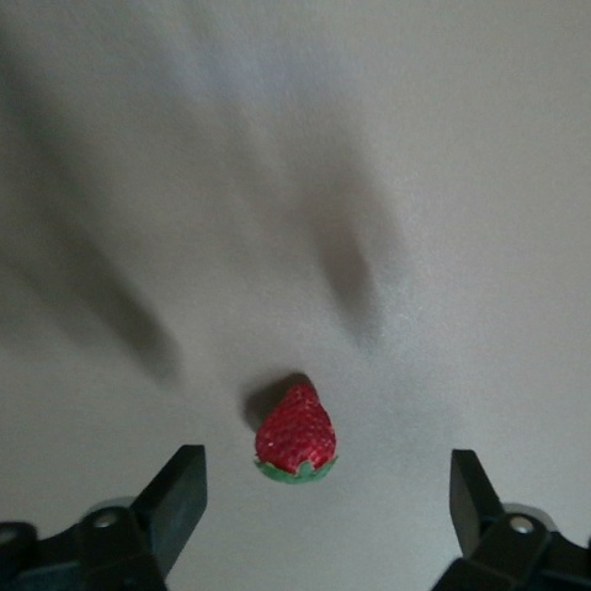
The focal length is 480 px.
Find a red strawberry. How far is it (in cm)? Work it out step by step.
Pixel: (296, 437)
Edge pixels: (272, 476), (324, 409)
Apparent size = √((324 - 272)² + (476 - 409)²) = 85 px
Actual size ≈ 3.1 cm
Distance from the camera = focal length · actual size / apparent size = 480 · 3.1 / 85 = 17.5 cm
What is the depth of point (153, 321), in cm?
16.9
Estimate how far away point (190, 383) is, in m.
0.183
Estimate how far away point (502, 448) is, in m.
0.237
